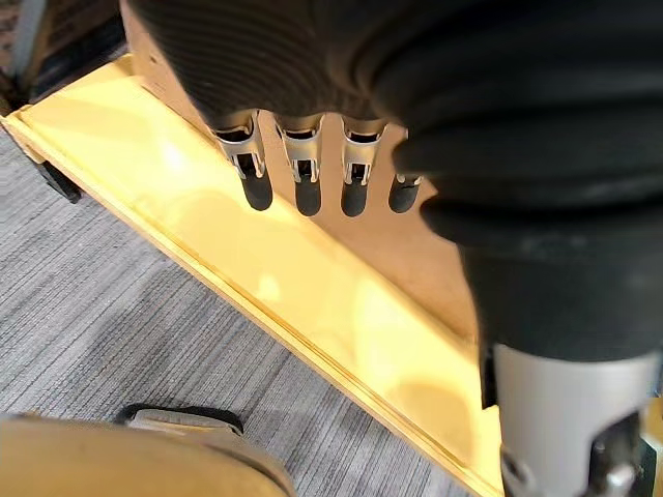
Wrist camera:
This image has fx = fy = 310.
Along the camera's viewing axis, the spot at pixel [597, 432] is 6.2 centimeters out.
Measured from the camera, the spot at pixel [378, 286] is 47.4 centimeters away.
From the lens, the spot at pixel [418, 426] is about 43.2 centimeters away.
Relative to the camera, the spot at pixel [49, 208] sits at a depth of 52.5 centimeters.
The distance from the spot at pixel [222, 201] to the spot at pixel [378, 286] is 25.9 centimeters.
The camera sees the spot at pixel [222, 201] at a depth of 43.7 centimeters.
